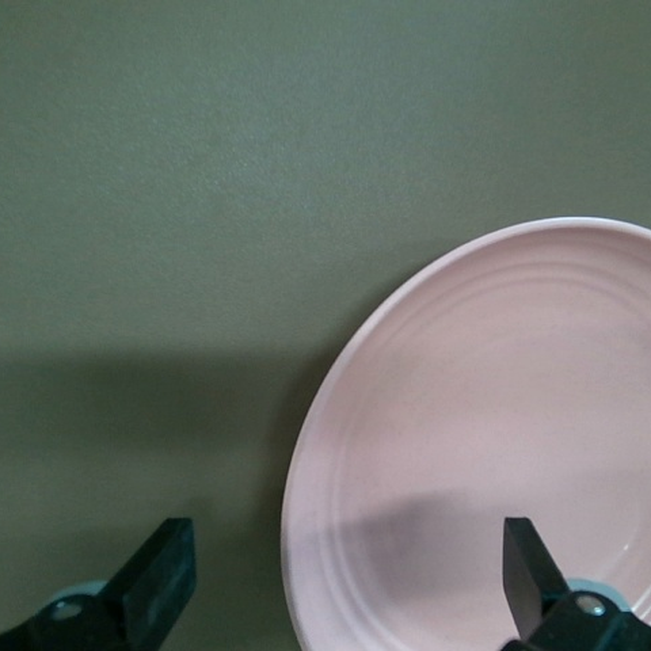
After a 2.4 centimetres push forward along its pointing axis, is the end effector still shy of the pink plate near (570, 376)? Reply YES or NO. -> YES
Does aligning the hand with the pink plate involve moving right? Reply YES or NO. -> YES
What is the up/down distance the TCP must travel in the tool frame to align with the pink plate (centimeters)? Number only. Use signs: + is up. -> +4.1
